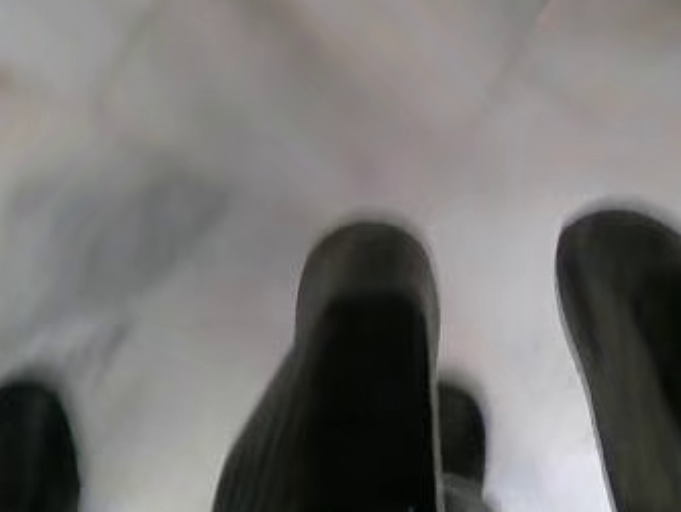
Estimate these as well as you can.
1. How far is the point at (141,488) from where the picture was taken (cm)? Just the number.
66.7
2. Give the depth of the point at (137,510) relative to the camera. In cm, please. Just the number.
66.7
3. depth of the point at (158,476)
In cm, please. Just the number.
66.5
